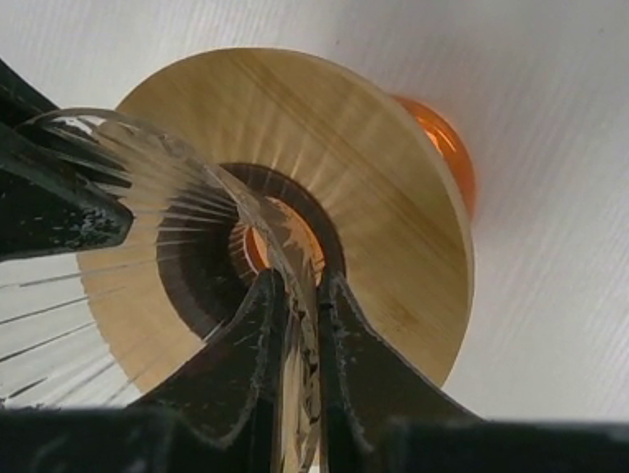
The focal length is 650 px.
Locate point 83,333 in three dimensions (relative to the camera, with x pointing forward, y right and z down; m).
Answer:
(0.197, -0.070, 0.029)

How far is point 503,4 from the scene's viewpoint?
0.261 metres

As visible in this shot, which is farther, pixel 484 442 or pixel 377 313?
pixel 377 313

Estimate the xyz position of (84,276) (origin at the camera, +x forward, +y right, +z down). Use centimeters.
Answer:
(19.3, -6.8, 1.2)

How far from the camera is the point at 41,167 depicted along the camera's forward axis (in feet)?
0.422

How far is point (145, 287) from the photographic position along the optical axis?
0.194 metres

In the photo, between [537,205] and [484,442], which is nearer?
[484,442]

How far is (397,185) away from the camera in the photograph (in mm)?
157

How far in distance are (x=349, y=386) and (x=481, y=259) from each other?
0.224m

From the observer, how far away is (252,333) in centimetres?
10.3

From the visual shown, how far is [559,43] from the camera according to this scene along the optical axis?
25.8 centimetres

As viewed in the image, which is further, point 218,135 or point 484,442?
point 218,135

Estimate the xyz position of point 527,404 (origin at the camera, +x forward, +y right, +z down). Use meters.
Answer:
(0.307, 0.101, 0.079)

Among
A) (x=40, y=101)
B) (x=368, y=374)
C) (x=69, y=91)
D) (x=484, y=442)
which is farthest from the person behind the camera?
(x=69, y=91)

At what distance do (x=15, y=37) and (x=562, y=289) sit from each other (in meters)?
0.319

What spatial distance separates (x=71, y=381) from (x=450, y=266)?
0.118 meters

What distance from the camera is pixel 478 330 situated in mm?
306

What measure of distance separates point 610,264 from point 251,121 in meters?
0.185

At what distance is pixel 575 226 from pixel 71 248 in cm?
21.0

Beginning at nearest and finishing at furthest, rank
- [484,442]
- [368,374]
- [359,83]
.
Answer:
[484,442] → [368,374] → [359,83]

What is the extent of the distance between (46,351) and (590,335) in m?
0.223

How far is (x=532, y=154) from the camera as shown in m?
0.274

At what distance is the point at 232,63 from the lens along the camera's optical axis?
0.164 m
